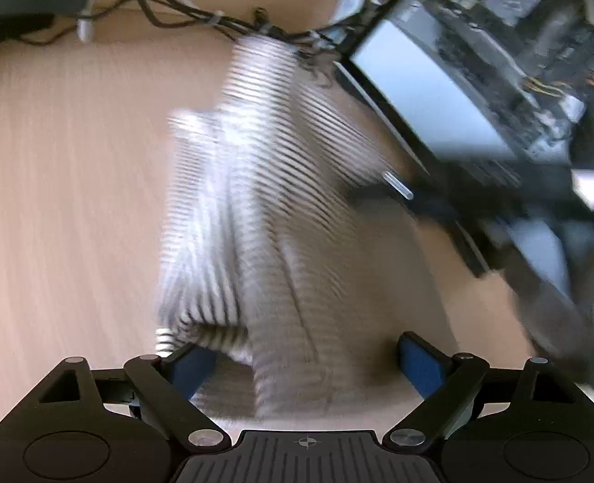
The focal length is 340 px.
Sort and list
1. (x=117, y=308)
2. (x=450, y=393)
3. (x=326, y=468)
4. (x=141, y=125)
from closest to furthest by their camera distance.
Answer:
(x=326, y=468)
(x=450, y=393)
(x=117, y=308)
(x=141, y=125)

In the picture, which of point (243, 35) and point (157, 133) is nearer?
point (157, 133)

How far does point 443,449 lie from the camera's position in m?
0.051

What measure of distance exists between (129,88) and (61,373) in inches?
11.56

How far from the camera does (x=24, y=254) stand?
158 millimetres

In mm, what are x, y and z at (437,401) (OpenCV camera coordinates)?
(33, 37, 69)

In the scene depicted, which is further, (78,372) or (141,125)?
(141,125)

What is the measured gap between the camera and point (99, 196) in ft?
0.687

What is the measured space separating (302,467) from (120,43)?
422 mm

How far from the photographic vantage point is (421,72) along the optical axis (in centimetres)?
34.2

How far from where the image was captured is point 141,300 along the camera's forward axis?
18.9 cm

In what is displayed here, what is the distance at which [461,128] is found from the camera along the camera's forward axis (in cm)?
33.2

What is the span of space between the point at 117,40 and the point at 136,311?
0.319 meters

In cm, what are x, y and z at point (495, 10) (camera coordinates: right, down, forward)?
(20.8, -24.8, 25.6)

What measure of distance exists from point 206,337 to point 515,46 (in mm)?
377

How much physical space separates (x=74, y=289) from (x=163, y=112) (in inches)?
7.49

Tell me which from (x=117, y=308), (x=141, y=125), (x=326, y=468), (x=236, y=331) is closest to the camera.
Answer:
(x=326, y=468)

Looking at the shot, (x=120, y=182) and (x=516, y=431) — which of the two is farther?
(x=120, y=182)

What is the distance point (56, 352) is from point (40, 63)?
0.926 feet

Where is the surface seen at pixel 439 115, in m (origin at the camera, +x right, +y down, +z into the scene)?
(0.159, -0.143, 0.344)

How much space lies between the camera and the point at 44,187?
7.36 inches

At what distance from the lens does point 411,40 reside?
33.7 centimetres

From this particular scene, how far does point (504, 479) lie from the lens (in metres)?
0.039
